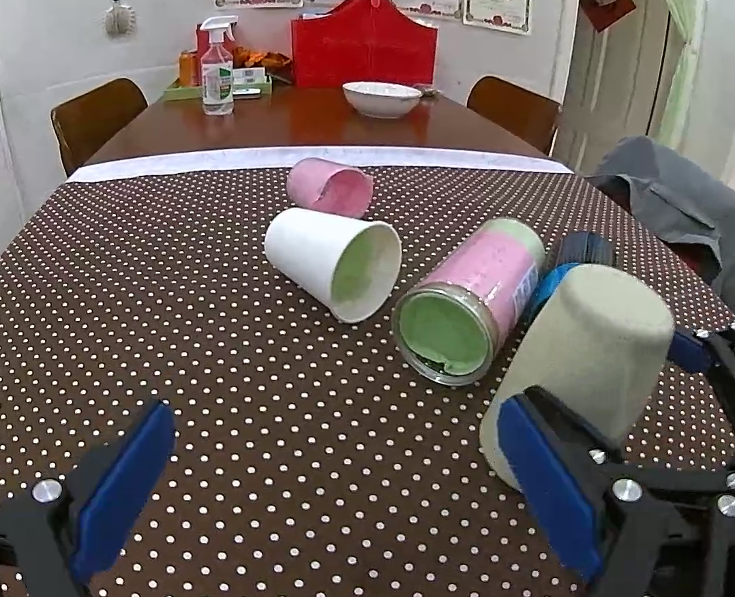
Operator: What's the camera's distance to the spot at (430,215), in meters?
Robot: 0.458 meters from the camera.
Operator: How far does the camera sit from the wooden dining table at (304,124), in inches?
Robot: The depth is 28.7 inches.
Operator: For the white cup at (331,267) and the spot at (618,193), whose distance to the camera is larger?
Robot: I think the spot at (618,193).
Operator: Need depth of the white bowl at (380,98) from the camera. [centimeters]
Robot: Depth: 76.8 centimeters.
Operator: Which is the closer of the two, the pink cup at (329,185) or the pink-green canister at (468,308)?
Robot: The nearer one is the pink-green canister.
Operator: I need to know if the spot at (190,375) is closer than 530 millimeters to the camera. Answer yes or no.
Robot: yes
